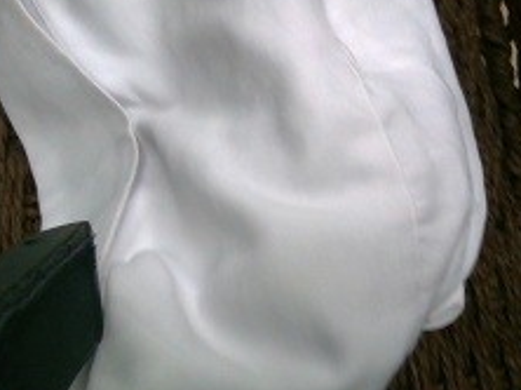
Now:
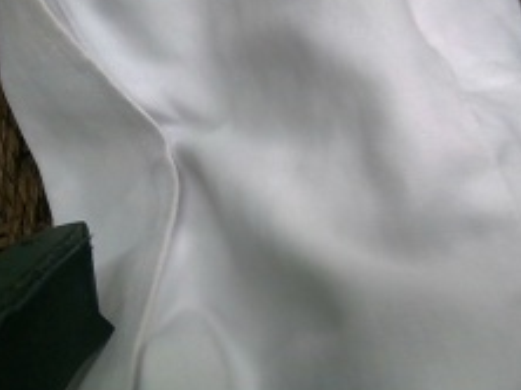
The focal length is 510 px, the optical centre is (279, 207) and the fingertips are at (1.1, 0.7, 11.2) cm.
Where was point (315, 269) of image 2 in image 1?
[239, 209]
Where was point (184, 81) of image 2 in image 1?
[142, 70]
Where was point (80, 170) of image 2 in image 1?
[59, 147]
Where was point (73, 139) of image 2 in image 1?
[53, 122]
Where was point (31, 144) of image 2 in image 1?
[18, 129]
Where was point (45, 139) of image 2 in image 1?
[29, 124]
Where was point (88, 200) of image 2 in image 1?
[66, 172]
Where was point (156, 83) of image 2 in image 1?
[119, 72]
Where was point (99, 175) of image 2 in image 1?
[75, 150]
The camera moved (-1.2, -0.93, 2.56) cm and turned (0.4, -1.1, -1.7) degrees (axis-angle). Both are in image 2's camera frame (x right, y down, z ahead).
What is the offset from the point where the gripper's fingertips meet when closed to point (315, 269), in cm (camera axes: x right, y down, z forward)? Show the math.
Same point in image 1: (239, 209)
Lens distortion: small
Without the rotation = (239, 209) rotated by (-0.4, 1.1, 1.7) degrees = (249, 212)
Shift in x = 249 - 315 = -66 px
Pixels from centre = 249 - 279 = -30 px
Depth = (focal length · move right - pixels from centre · move ahead) / shift = (510 · (-1.2) - (-30) · 2.56) / (-66) = (-612 - (-76.8)) / (-66) = -535.2 / (-66) = 8.1 cm
Right of the camera = (x - centre x) · depth / focal length = (315 - 279) · 8.1 / 510 = 0.6 cm
Down from the camera = (y - centre y) · depth / focal length = (269 - 207) · 8.1 / 510 = 1.0 cm
From the fingertips = (right, down, depth) - fingertips = (0.6, 1.0, 8.1) - (1.1, 0.7, 11.2) = (-0.5, 0.3, -3.1) cm
Would the fingertips close on that exact spot? maybe
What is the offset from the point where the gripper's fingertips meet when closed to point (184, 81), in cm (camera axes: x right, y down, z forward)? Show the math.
Same point in image 1: (142, 70)
Lens distortion: small
Without the rotation = (142, 70) rotated by (-0.4, 1.1, 1.7) degrees = (157, 71)
Shift in x = 157 - 184 = -27 px
Pixels from centre = 157 - 279 = -122 px
Depth = (focal length · move right - pixels from centre · move ahead) / shift = (510 · (-1.2) - (-122) · 2.56) / (-27) = (-612 - (-312.32)) / (-27) = -299.68 / (-27) = 11.1 cm
Right of the camera = (x - centre x) · depth / focal length = (184 - 279) · 11.1 / 510 = -2.1 cm
Down from the camera = (y - centre y) · depth / focal length = (81 - 207) · 11.1 / 510 = -2.7 cm
From the fingertips = (right, down, depth) - fingertips = (-2.1, -2.7, 11.1) - (1.1, 0.7, 11.2) = (-3.2, -3.4, -0.1) cm
Would the fingertips close on that exact spot? no
